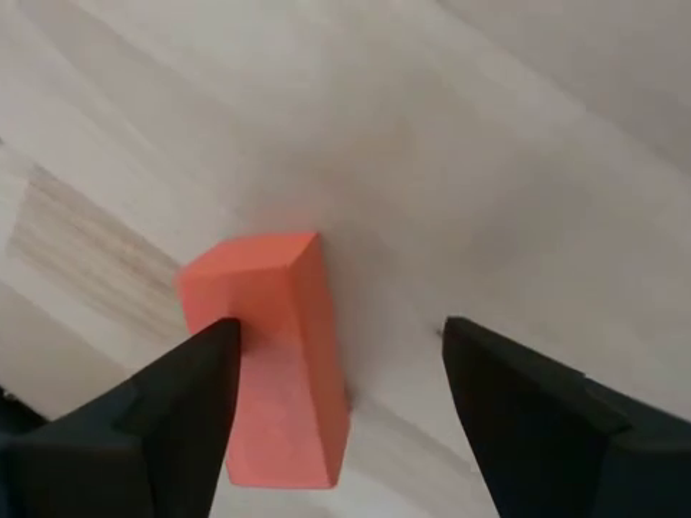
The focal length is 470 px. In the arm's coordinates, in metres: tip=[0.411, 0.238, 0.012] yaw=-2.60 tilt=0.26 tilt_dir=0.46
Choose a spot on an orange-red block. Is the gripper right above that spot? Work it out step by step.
Orange-red block: pixel (254, 281)
Spot straight below the gripper: (364, 301)
Offset right in the image ≈ -0.022 m
Offset up in the image ≈ 0.014 m
Image right, in the arm's axes = (cos(yaw), sin(yaw)) = (cos(-2.60), sin(-2.60)) = (-0.857, -0.516)
Image up, in the arm's axes = (-sin(yaw), cos(yaw)) = (0.516, -0.857)
Move = offset right × image right + offset up × image up = -0.022 × (-0.857, -0.516) + 0.014 × (0.516, -0.857) = (0.026, -0.001) m
Target = tip + move = (0.411, 0.238) + (0.026, -0.001) = (0.437, 0.237) m
Length of the move = √(0.026² + (-0.001)²) = 0.026 m
Lined up (within 0.02 m)? 0.026 ≥ 0.02, so no
